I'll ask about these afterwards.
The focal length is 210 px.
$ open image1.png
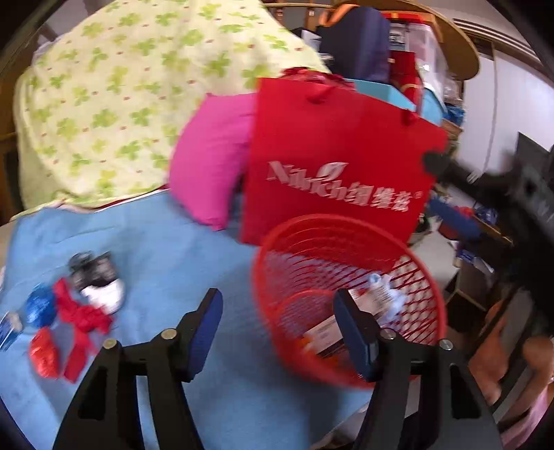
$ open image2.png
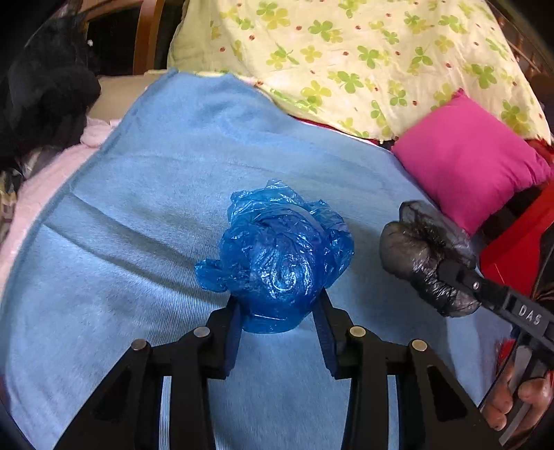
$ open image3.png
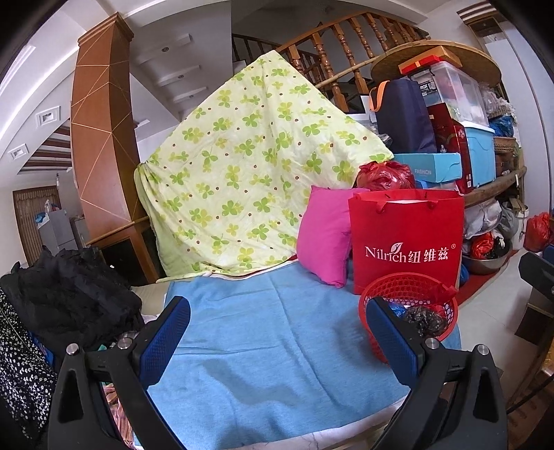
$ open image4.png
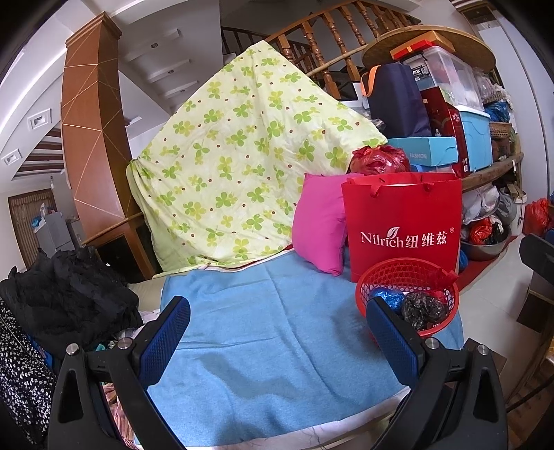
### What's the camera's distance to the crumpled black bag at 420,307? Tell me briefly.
It's about 334 mm away.

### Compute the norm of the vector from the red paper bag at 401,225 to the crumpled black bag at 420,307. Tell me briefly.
Approximately 207 mm.

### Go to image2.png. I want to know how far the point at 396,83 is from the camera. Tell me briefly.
It's 533 mm away.

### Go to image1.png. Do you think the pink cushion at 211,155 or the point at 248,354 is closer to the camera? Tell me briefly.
The point at 248,354 sits closer.

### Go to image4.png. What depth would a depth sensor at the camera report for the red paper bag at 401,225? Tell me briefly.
452 mm or so.

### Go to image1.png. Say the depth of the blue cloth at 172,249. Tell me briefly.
Close to 400 mm.

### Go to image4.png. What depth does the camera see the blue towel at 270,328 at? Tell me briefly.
It's 567 mm away.

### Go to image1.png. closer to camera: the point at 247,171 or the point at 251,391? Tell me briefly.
Closer: the point at 251,391

